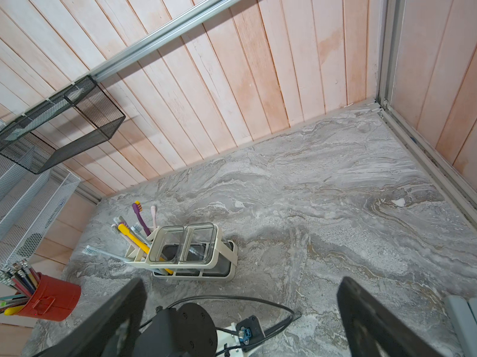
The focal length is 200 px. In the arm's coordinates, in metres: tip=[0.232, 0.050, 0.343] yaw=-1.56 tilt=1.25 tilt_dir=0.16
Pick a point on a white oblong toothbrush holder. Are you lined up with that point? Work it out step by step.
White oblong toothbrush holder: at (227, 259)
Going straight down, the gripper lands at: (329, 352)
Error right in the picture ≈ -0.169 m
Error up in the picture ≈ 0.147 m
Picture right, in the arm's axes = (cos(yaw), sin(yaw)) = (cos(-1.56), sin(-1.56)) = (0.011, -1.000)
Picture up, in the arm's axes = (-sin(yaw), cos(yaw)) = (1.000, 0.011)
Move = error right · picture right + error up · picture up = -0.169 · (0.011, -1.000) + 0.147 · (1.000, 0.011) = (0.145, 0.171) m
Target = tip + move = (0.232, 0.050) + (0.145, 0.171) = (0.377, 0.221) m
Length of the move = √(0.145² + 0.171²) = 0.224 m
Lined up (within 0.02 m)? 0.224 ≥ 0.02, so no
